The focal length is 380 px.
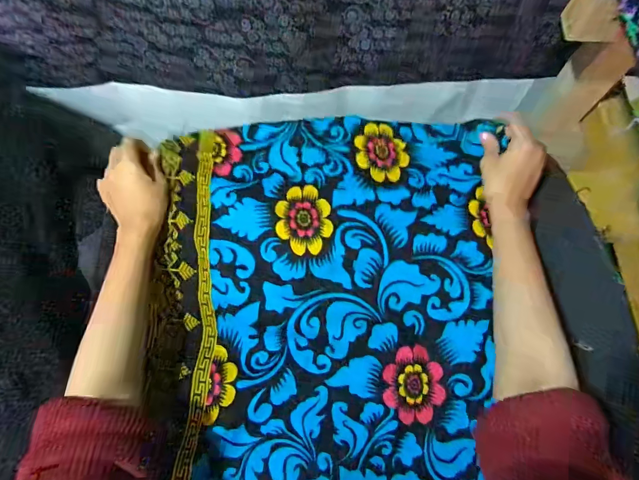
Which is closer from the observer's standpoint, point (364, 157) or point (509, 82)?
point (364, 157)

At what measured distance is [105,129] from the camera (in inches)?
26.89

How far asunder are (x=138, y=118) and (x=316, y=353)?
55.3 centimetres

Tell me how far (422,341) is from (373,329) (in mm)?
59

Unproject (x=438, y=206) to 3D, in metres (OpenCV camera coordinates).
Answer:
(0.146, -0.039, 0.468)

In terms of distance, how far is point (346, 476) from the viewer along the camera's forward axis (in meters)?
0.377

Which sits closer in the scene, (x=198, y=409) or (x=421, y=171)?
(x=198, y=409)

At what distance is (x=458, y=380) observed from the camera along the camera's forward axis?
1.366 feet

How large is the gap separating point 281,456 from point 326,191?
1.001ft

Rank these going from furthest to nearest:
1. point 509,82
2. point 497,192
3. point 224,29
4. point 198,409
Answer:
point 509,82
point 224,29
point 497,192
point 198,409

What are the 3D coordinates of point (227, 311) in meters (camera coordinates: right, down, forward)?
(-0.112, 0.088, 0.453)

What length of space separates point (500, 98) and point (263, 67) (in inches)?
15.24

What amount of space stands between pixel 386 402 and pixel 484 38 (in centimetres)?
49.8

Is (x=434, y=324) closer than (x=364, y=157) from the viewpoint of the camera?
Yes

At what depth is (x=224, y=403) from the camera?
407 mm

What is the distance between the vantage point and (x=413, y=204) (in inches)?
18.36

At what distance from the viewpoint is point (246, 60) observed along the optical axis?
55.0cm

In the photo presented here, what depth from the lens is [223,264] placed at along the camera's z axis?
451 mm

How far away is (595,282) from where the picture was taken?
1.521 feet

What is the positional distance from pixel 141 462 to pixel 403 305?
313 mm

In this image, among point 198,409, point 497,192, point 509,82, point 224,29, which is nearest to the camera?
point 198,409

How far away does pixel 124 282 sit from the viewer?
0.409 meters

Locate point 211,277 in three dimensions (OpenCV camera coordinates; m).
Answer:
(-0.131, 0.048, 0.456)
